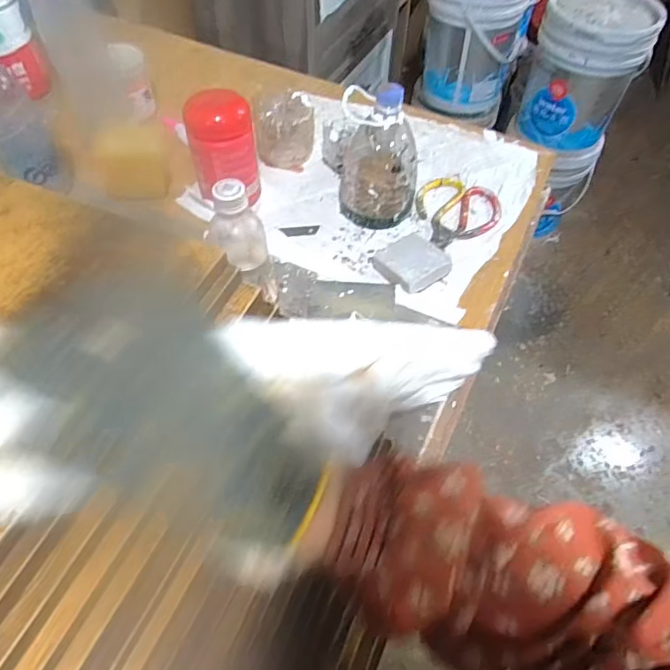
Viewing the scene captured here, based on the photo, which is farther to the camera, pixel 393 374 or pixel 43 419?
pixel 393 374

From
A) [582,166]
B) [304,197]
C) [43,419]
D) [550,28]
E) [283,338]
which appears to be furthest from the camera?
[582,166]

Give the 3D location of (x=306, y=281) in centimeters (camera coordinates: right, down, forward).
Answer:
(-3.3, -6.3, 60.7)

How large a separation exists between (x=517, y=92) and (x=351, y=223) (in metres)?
1.554

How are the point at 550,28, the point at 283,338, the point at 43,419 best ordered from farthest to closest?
the point at 550,28 → the point at 283,338 → the point at 43,419

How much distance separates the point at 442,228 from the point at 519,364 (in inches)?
39.54

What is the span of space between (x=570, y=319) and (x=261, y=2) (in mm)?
1299

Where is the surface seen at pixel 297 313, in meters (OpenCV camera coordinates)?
(-0.042, -0.024, 0.575)

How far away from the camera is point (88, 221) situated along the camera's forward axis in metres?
0.324

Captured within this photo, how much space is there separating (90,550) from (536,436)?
54.44 inches

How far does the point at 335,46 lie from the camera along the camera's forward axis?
146.9cm

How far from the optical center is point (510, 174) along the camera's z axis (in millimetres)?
767

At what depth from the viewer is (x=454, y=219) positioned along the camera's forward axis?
69.9 centimetres

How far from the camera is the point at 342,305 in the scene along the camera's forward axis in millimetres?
570

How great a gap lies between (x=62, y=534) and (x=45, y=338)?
9.0 centimetres

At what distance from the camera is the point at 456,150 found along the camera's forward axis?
2.618ft

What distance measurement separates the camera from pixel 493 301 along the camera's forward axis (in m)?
0.624

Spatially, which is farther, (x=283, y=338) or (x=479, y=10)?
(x=479, y=10)

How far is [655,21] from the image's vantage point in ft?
4.378

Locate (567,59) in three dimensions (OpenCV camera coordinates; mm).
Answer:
(632, -745, 1364)

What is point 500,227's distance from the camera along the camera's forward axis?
0.695 m

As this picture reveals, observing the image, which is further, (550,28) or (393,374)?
(550,28)

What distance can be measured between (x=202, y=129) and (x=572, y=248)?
63.19 inches
